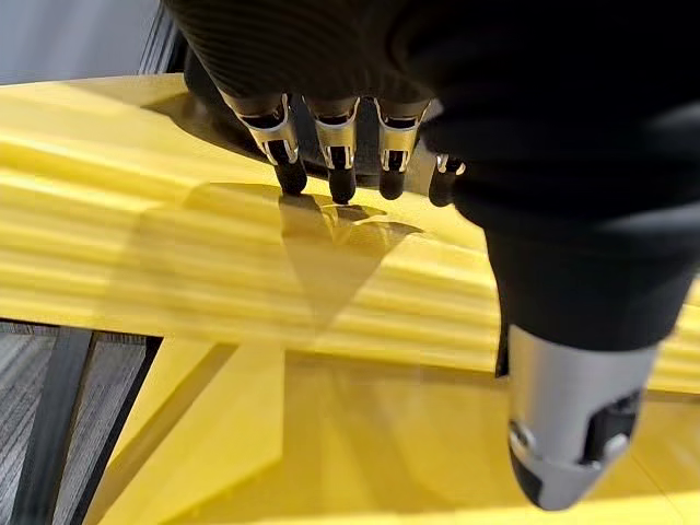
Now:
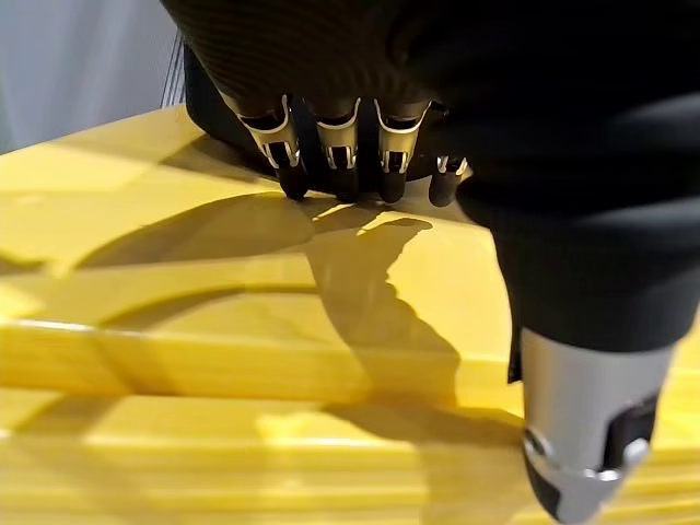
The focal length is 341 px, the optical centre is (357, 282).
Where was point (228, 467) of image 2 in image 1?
[179, 283]
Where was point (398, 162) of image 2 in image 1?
on the gripper
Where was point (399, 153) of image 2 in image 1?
on the gripper
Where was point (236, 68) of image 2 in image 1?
on the gripper
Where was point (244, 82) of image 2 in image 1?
on the gripper
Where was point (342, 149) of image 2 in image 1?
on the gripper
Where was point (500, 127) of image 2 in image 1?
on the gripper
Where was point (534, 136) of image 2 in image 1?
on the gripper
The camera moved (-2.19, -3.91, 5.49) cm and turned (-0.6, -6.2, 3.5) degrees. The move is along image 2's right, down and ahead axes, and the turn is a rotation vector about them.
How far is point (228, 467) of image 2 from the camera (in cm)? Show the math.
Same point in image 1: (179, 283)
Lens distortion: small
Without the rotation = (179, 283) rotated by (0.6, 6.2, -3.5) degrees = (224, 289)
Parallax in y = 289 - 467 = -178 px
Pixels from centre = 289 - 282 = 7 px
Depth = (focal length * move down - pixels from centre * move ahead) / parallax = (341 * (-3.91) - 7 * 5.49) / (-178) = (-1333.31 - 38.43) / (-178) = -1371.74 / (-178) = 7.7 cm
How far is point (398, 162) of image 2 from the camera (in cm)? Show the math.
Same point in image 1: it moves with the camera, so can't triangulate
Estimated depth ≈ 15.2 cm
